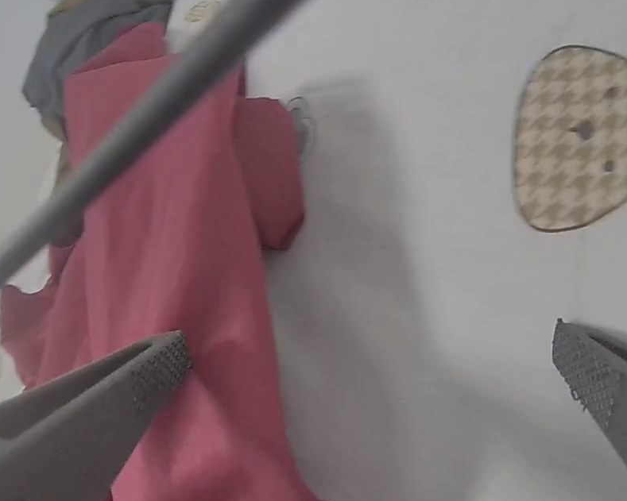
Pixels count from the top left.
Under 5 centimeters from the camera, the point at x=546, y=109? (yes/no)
No.
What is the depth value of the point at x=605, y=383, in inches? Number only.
2.8
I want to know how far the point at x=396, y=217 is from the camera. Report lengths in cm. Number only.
14.4
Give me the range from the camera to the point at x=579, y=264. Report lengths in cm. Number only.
9.5
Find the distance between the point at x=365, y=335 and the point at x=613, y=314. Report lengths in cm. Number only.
7.9
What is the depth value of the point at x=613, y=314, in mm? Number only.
86
